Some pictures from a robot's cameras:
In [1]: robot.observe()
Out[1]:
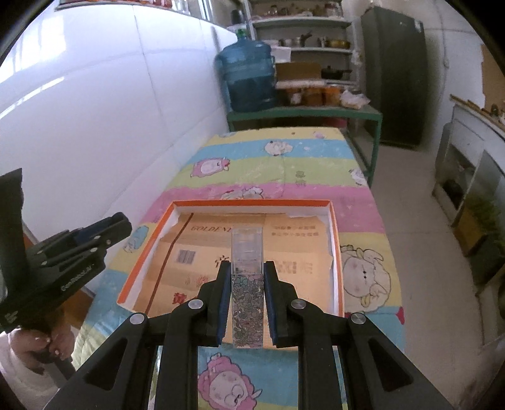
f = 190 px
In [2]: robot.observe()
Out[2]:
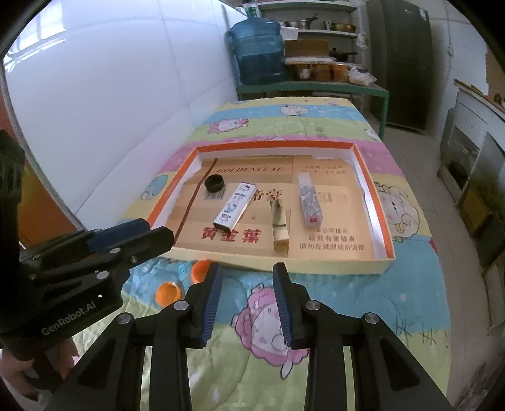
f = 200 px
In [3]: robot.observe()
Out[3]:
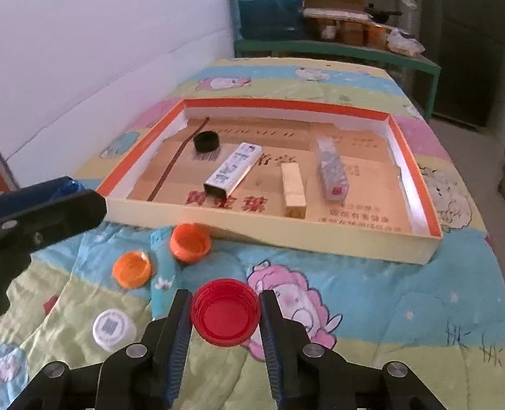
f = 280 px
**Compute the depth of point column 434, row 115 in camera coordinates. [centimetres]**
171.1 centimeters

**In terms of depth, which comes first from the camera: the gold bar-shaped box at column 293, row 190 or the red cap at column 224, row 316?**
the red cap

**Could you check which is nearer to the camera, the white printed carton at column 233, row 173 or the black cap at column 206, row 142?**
the white printed carton

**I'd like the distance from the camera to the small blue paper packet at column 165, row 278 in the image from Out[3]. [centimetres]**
18.6 centimeters

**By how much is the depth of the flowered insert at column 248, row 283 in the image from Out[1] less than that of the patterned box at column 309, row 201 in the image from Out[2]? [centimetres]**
12.5 centimeters

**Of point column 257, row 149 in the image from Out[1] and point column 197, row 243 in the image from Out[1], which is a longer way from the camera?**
point column 257, row 149 in the image from Out[1]

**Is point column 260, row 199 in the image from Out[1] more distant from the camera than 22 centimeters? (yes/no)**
yes

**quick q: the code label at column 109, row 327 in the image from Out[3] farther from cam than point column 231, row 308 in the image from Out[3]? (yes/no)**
yes

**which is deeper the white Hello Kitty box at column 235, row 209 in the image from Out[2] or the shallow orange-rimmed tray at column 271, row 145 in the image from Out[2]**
the shallow orange-rimmed tray

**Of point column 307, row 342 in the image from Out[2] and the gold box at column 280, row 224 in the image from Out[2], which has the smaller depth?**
point column 307, row 342 in the image from Out[2]

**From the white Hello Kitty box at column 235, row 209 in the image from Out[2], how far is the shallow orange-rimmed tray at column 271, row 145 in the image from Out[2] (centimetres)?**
15.4 centimeters

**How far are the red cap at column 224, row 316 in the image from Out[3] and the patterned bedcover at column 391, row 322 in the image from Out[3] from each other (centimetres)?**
12.3 centimeters

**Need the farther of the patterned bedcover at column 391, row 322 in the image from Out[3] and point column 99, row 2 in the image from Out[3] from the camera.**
point column 99, row 2 in the image from Out[3]

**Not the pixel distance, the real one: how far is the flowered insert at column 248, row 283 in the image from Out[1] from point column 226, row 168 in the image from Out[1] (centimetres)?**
43.0 centimeters

